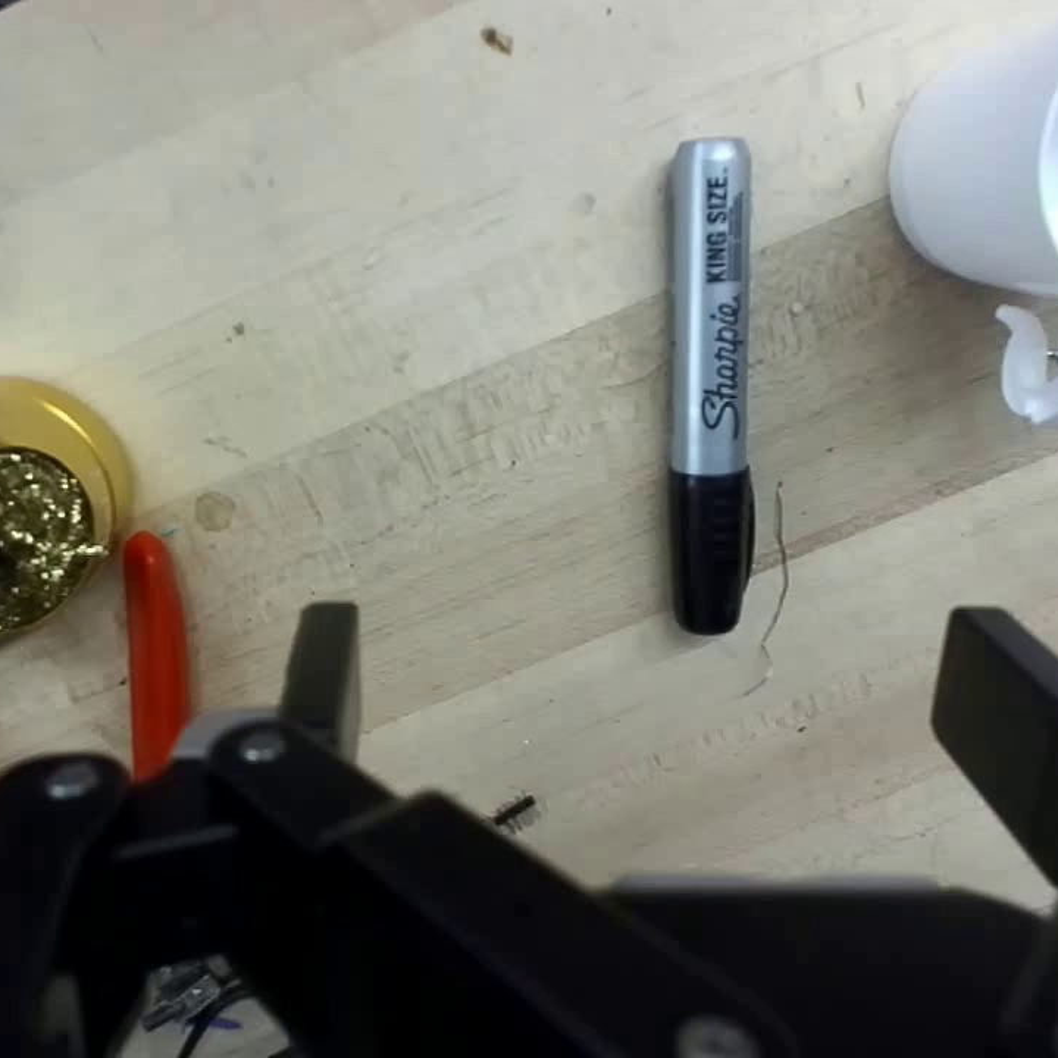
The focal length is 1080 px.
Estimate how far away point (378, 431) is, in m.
0.32
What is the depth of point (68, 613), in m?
0.33
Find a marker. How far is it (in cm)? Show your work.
Pixel: (709, 479)
Edge pixels: (707, 140), (713, 634)
Span in the image = √((713 − 707)² + (634 − 140)²) = 494 px
Physical span ≈ 13.9 cm
Distance from the camera = focal length × physical span / span in the image = 1080 × 13.9 / 494 = 30.4 cm
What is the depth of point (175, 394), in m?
0.31
